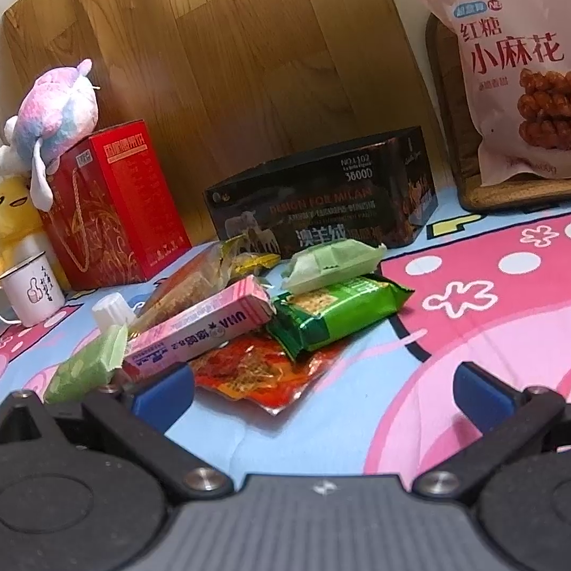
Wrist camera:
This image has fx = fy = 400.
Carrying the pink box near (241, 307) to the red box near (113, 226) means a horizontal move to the left in the frame.
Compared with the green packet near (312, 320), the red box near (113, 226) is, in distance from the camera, farther.
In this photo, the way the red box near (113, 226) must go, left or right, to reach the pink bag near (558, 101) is right.
